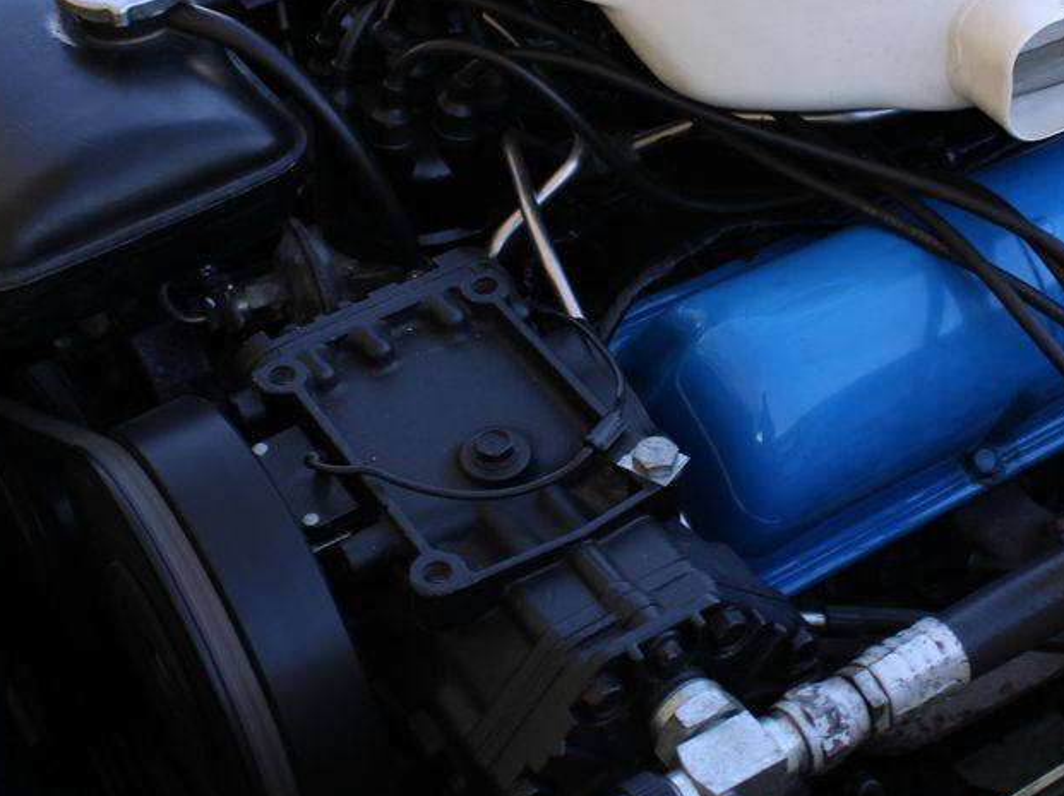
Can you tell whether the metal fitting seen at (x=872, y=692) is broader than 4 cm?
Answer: Nope.
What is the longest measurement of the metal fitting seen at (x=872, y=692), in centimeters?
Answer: 6.1 cm.
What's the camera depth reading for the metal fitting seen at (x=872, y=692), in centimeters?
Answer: 66.4 cm.
